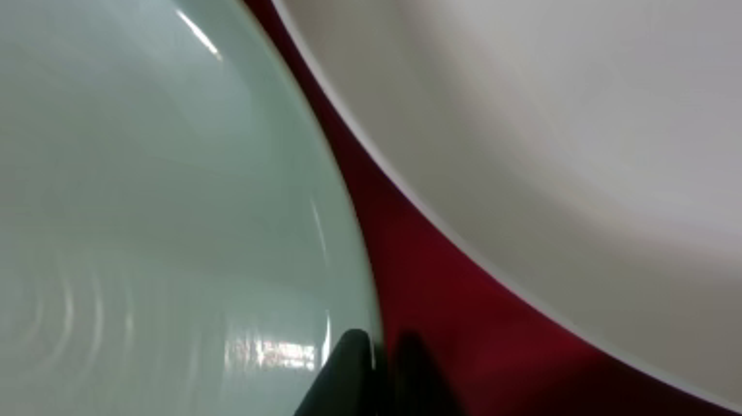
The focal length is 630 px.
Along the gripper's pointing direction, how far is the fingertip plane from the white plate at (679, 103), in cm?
1.4
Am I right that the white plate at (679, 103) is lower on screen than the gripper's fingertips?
no
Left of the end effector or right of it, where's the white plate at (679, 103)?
right
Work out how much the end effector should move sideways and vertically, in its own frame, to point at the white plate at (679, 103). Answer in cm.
4.4 right, 3.6 up
